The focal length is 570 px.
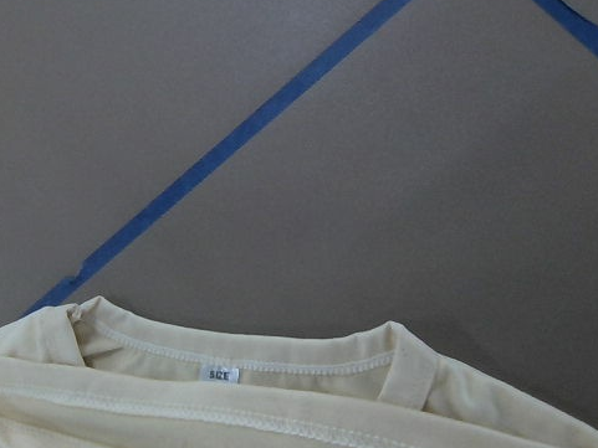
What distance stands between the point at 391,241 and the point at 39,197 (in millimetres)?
196

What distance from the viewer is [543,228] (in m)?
0.245

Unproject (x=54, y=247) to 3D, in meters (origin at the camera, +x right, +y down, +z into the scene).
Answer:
(-0.133, 0.013, 0.307)

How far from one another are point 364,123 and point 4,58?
0.743 feet

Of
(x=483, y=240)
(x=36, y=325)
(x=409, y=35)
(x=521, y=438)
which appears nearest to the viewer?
(x=521, y=438)

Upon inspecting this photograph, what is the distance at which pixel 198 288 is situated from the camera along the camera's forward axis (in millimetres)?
282

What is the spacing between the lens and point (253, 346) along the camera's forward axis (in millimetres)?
267

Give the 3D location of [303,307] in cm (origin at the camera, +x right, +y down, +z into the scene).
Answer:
(0.2, 3.9, 26.7)

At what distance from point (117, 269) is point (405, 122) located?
0.533ft

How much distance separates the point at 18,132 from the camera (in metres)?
0.328

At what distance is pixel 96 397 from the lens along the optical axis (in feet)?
0.924

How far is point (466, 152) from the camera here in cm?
25.8

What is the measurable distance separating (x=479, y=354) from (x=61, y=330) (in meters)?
0.202

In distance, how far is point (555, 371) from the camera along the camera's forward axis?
0.235m

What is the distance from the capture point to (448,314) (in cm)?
24.9

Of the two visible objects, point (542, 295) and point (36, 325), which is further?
point (36, 325)

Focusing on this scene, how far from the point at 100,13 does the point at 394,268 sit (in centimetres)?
22.4

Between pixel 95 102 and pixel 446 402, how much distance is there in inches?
9.37

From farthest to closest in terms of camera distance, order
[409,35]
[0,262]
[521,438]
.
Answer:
[0,262]
[409,35]
[521,438]

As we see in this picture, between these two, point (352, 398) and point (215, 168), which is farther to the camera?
point (215, 168)

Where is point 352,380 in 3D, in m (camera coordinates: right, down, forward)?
(0.023, 0.069, 0.254)

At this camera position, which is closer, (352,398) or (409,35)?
(352,398)

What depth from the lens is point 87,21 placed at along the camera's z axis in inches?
12.95
